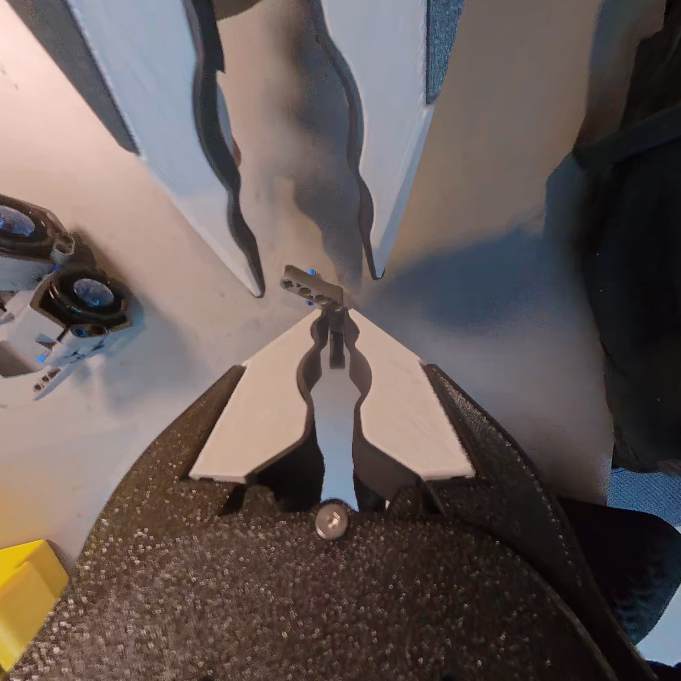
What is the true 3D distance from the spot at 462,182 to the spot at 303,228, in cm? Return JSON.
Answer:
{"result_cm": 9.4}
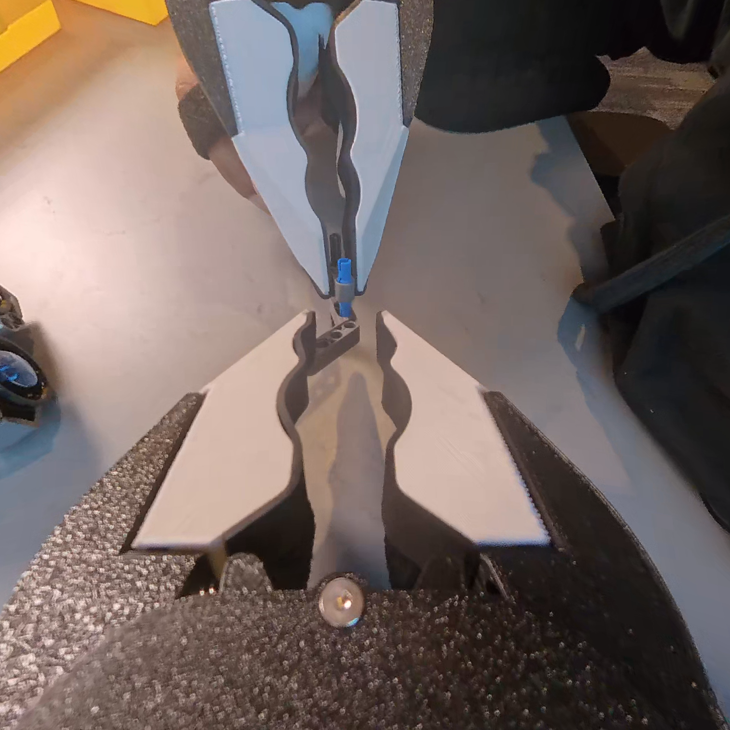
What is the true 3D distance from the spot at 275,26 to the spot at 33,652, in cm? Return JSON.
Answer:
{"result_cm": 17.0}
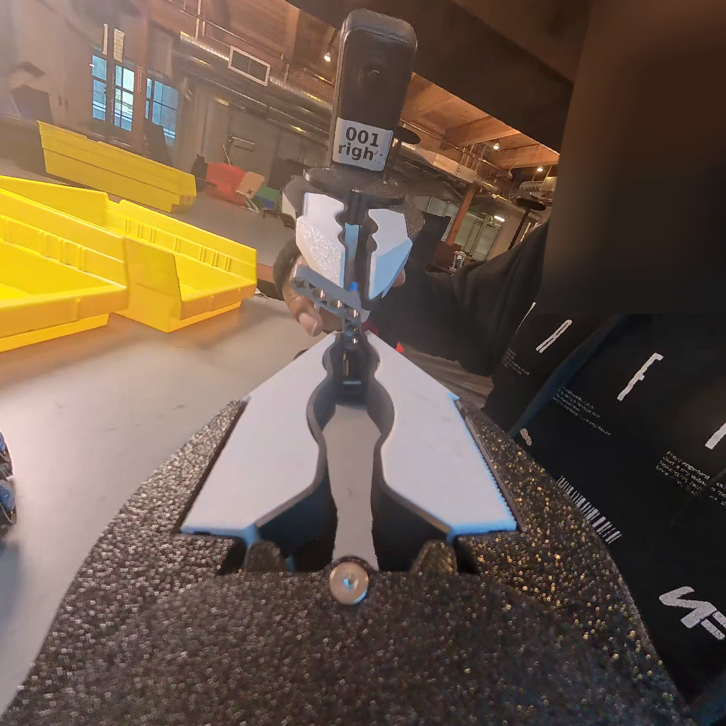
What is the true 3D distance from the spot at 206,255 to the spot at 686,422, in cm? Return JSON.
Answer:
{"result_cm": 62.7}
